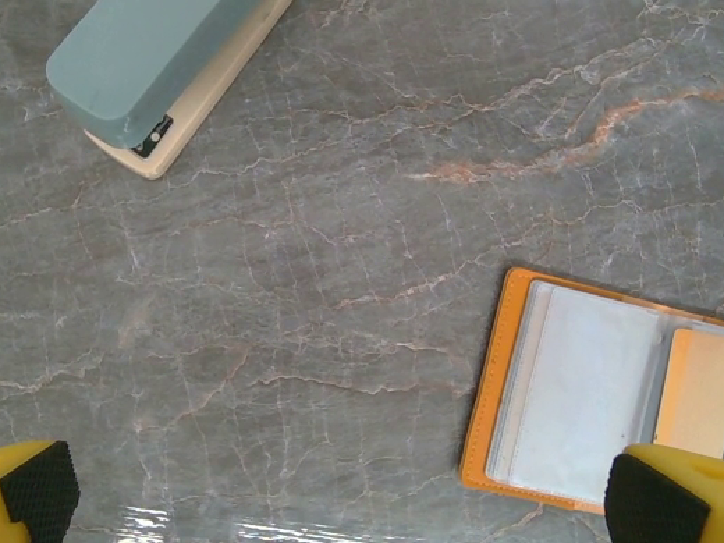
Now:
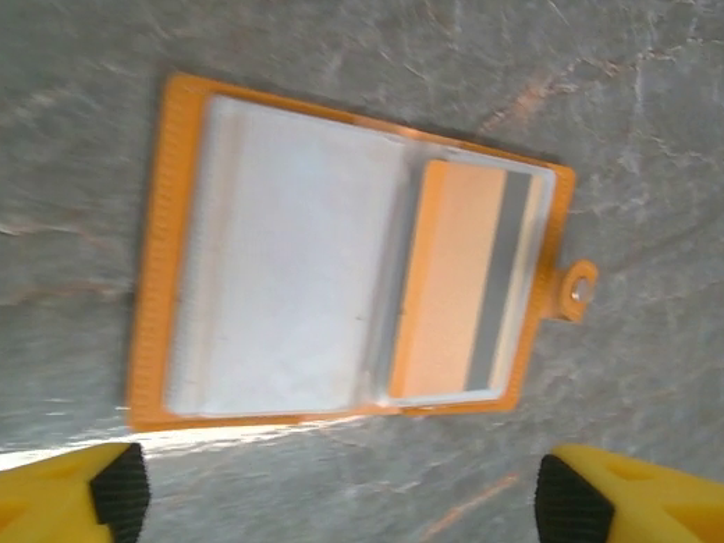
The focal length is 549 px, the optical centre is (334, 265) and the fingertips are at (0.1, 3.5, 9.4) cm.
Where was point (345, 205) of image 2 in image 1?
[615, 354]
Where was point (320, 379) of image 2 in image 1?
[591, 475]
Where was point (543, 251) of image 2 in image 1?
out of view
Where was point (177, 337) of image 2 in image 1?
[498, 426]
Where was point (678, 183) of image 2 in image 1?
out of view
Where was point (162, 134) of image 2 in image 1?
[502, 301]
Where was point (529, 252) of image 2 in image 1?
out of view
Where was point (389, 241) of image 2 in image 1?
[646, 383]
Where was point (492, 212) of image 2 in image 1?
out of view
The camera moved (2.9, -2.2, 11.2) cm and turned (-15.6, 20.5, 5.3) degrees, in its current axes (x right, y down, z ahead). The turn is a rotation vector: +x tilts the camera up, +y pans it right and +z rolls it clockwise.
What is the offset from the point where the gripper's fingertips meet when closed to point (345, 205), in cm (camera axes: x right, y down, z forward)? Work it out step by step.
In image 1: (615, 354)
Lens distortion: small
With the camera's turn undone = (615, 354) rotated by (15.6, -20.5, -5.3) degrees = (396, 186)
Parallax in x = 396 − 345 = 51 px
Pixels from centre = 396 − 334 = 62 px
Depth = (focal length × move right − pixels from centre × move ahead) / parallax = (549 × 2.9 − 62 × 11.2) / 51 = (1592.1 − 694.4) / 51 = 897.7 / 51 = 17.6 cm
Right of the camera = (x − centre x) × depth / focal length = (345 − 334) × 17.6 / 549 = 0.4 cm
Down from the camera = (y − centre y) × depth / focal length = (205 − 265) × 17.6 / 549 = -1.9 cm
From the fingertips = (right, down, depth) − fingertips = (0.4, -1.9, 17.6) − (0.1, 3.5, 9.4) = (0.3, -5.4, 8.2) cm
Between the fingers? no
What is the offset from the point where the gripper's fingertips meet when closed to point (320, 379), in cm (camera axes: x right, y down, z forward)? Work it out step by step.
In image 1: (591, 475)
Lens distortion: small
With the camera's turn undone = (591, 475) rotated by (15.6, -20.5, -5.3) degrees = (379, 292)
Parallax in y = 292 − 379 = -87 px
Pixels from centre = 292 − 265 = 27 px
Depth = (focal length × move down − pixels from centre × move ahead) / parallax = (549 × (-2.2) − 27 × 11.2) / (-87) = (-1207.8 − 302.4) / (-87) = -1510.2 / (-87) = 17.4 cm
Right of the camera = (x − centre x) × depth / focal length = (320 − 334) × 17.4 / 549 = -0.4 cm
Down from the camera = (y − centre y) × depth / focal length = (379 − 265) × 17.4 / 549 = 3.6 cm
From the fingertips = (right, down, depth) − fingertips = (-0.4, 3.6, 17.4) − (0.1, 3.5, 9.4) = (-0.5, 0.1, 8.0) cm
Between the fingers? no
